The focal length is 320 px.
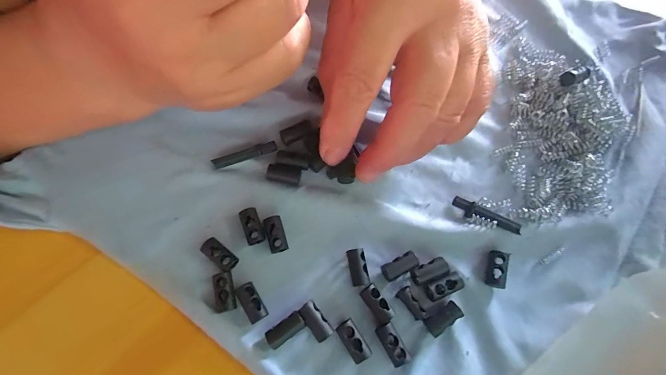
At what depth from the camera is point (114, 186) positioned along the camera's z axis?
0.540 ft

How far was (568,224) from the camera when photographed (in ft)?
0.562

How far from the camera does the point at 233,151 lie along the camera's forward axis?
18.0 cm

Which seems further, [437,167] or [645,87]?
[645,87]

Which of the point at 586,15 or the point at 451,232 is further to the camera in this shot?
the point at 586,15

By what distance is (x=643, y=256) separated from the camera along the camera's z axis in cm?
17.1

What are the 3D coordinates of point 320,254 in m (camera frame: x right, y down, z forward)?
(-0.007, 0.034, 0.164)

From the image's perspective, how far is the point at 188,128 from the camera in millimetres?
183

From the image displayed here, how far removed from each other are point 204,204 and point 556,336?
0.190m

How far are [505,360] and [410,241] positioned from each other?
0.069m

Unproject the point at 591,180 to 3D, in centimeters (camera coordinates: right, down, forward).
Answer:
(14.3, -0.4, 17.8)

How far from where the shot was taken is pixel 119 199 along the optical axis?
6.38 inches

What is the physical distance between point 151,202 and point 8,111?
0.253ft

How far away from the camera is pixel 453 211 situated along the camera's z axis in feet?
0.582

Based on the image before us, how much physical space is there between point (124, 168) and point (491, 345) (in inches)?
8.16

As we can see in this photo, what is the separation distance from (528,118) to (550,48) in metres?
0.061

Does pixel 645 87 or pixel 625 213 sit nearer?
pixel 625 213

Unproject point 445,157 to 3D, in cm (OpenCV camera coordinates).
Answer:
(6.6, -1.7, 18.6)

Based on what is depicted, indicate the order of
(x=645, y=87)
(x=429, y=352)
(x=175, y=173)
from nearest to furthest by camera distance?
(x=429, y=352), (x=175, y=173), (x=645, y=87)

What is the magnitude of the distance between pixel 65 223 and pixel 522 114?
0.258 metres

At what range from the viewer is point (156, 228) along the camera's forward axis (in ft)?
0.528

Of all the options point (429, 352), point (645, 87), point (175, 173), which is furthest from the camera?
point (645, 87)

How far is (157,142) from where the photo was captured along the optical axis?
179 millimetres
